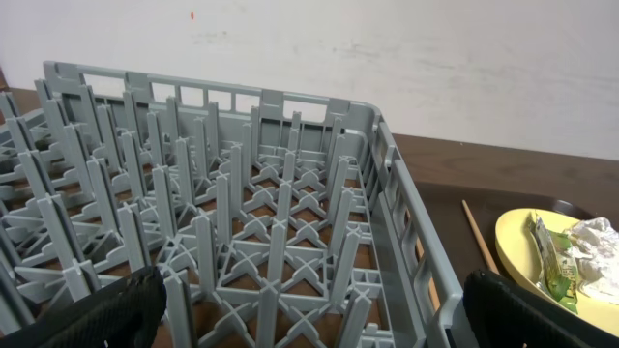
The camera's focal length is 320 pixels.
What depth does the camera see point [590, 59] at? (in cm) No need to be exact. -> 55
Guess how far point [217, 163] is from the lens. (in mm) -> 422
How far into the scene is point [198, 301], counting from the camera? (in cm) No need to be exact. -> 26
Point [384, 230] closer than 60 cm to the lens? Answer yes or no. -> Yes
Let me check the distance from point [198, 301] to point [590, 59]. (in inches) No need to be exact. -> 28
